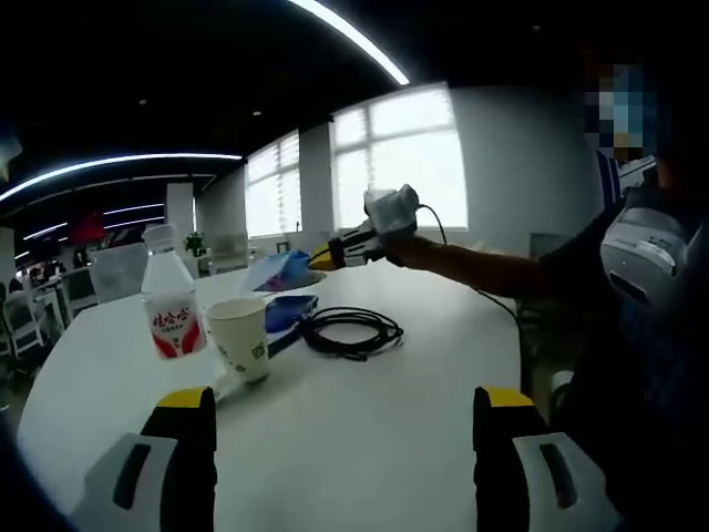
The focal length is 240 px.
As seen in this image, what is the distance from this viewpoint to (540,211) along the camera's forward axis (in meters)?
1.625

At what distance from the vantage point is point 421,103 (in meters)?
2.127

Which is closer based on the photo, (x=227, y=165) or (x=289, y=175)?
(x=289, y=175)

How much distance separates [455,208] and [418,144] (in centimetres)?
88.3

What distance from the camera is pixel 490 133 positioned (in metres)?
1.742

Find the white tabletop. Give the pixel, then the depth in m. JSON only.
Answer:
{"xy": [366, 432], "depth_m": 0.162}

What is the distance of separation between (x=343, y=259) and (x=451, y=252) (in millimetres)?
173

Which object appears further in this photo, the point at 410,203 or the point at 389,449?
the point at 410,203

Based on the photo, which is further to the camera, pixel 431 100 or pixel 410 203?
pixel 431 100

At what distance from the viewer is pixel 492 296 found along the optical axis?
0.478m

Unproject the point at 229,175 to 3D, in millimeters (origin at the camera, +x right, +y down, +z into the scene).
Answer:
(-2938, -2564, 4691)

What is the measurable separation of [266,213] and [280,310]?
4.235 meters

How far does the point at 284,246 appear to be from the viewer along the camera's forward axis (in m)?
3.372

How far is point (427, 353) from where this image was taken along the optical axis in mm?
283

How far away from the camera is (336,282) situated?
720 mm

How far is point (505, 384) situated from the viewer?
19.3 cm

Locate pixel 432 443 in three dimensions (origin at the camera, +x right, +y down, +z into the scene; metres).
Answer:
(0.062, 0.124, 0.141)

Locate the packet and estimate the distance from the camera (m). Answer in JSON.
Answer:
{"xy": [281, 269], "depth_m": 0.354}

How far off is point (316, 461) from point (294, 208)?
388.1cm
